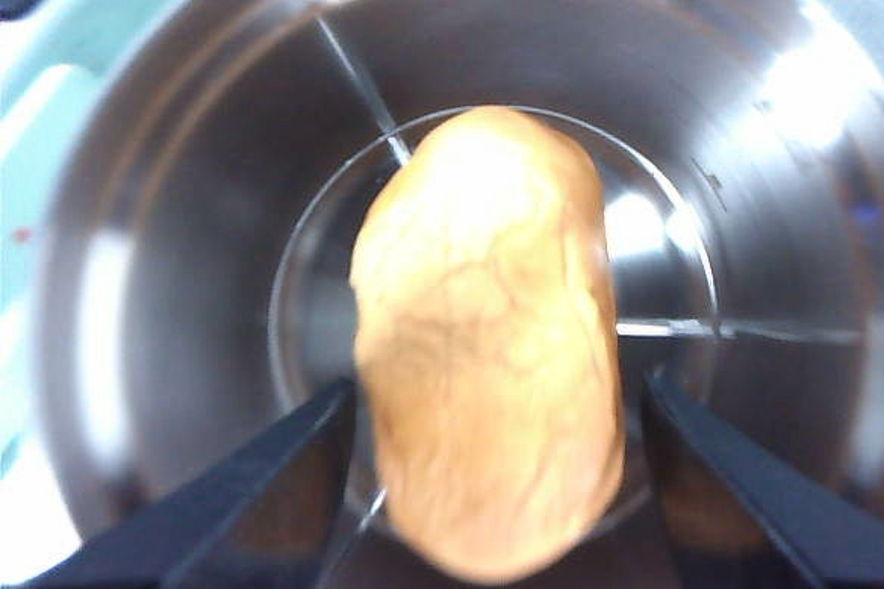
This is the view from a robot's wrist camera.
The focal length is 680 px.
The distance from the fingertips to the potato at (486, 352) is 13 mm.
